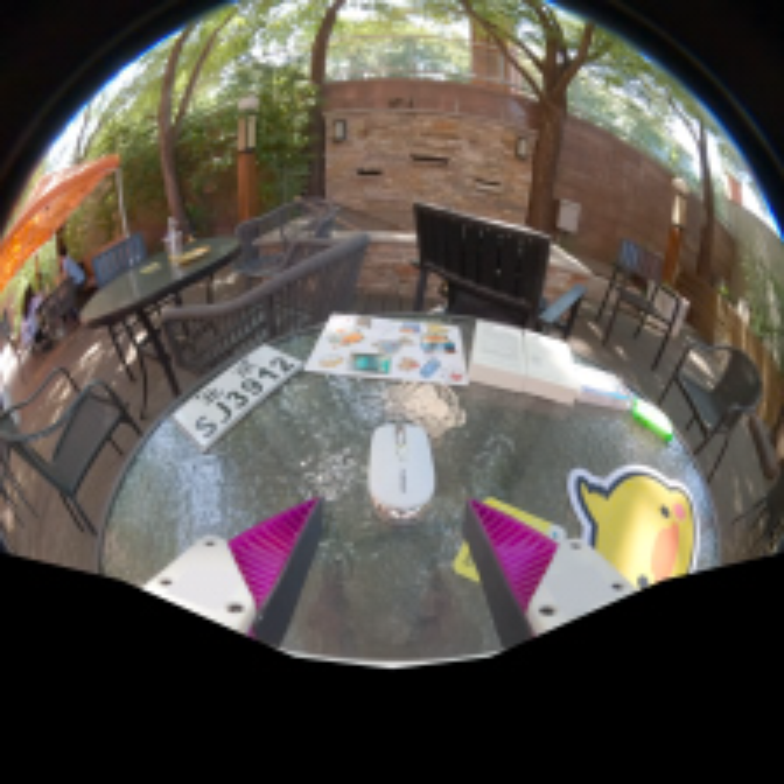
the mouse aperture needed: 0.054 m
